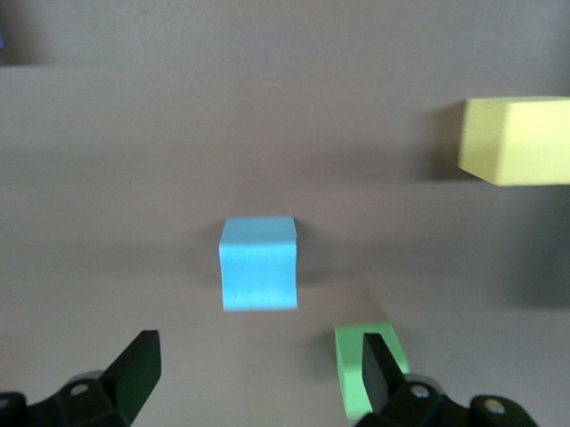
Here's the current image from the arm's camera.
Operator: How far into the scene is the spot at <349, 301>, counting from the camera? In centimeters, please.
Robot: Close to 35.5 centimeters.
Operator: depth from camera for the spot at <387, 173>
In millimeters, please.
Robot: Approximately 309 millimeters.
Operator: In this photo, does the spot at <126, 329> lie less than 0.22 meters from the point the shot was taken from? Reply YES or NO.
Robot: NO.
